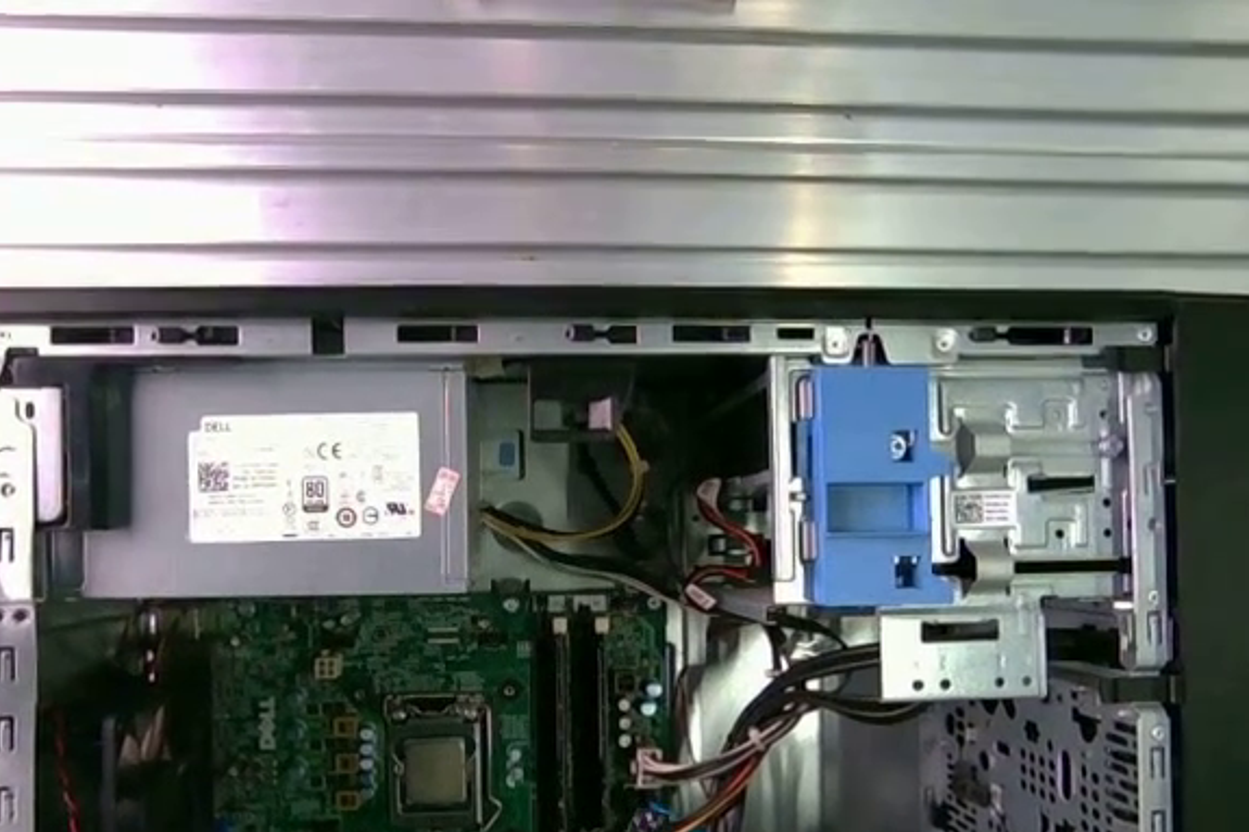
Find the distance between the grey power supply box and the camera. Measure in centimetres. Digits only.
29.1
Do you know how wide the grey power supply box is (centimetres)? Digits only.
7.9
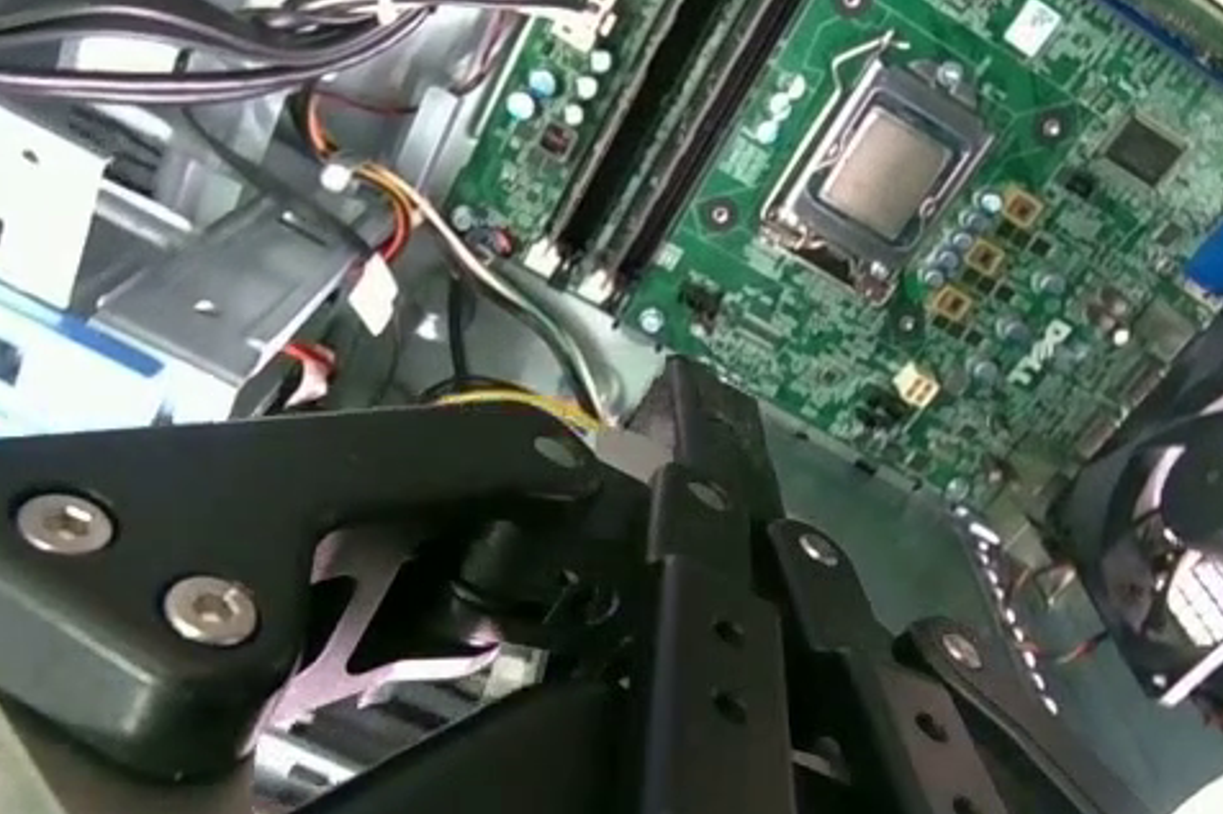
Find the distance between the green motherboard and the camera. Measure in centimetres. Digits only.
32.0
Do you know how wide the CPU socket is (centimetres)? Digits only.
4.8
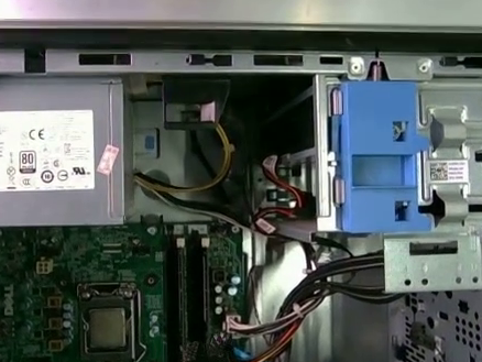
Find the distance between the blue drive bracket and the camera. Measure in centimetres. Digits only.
23.2
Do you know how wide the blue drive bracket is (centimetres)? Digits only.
4.4
